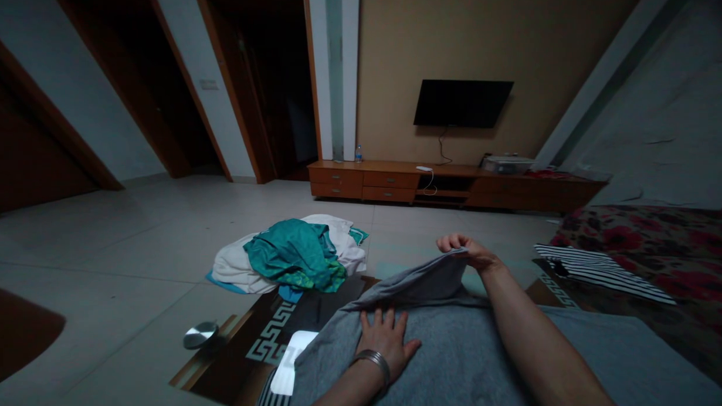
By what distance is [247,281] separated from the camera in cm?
45.1

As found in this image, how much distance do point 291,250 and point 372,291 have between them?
255 millimetres

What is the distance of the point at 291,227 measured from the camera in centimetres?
55.7

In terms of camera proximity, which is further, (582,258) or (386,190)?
(386,190)

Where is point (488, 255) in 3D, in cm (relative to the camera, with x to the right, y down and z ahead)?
(25.5, 13.9, 35.7)

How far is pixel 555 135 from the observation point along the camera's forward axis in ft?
5.449

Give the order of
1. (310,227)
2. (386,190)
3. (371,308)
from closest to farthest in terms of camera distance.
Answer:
(371,308)
(310,227)
(386,190)

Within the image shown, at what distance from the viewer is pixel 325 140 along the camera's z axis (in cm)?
196.1

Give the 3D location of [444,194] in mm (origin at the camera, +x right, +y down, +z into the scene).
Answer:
(789, -103, 1732)

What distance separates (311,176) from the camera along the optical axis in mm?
1802

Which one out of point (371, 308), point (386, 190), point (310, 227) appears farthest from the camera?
point (386, 190)

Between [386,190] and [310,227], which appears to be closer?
[310,227]

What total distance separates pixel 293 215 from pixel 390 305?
4.870 feet

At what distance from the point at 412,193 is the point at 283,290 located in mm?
1537

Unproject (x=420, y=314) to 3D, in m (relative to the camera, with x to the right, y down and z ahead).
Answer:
(0.131, 0.325, 0.385)

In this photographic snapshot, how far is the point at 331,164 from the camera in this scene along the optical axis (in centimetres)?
210.4

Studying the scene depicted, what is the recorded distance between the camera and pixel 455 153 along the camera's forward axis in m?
1.918

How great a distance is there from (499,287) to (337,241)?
40.5 cm

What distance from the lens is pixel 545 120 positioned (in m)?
1.618

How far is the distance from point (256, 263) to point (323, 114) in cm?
187.9

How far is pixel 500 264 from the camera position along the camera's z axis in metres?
0.357

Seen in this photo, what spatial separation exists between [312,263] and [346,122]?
1826 mm

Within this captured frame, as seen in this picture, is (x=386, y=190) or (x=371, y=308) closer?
(x=371, y=308)
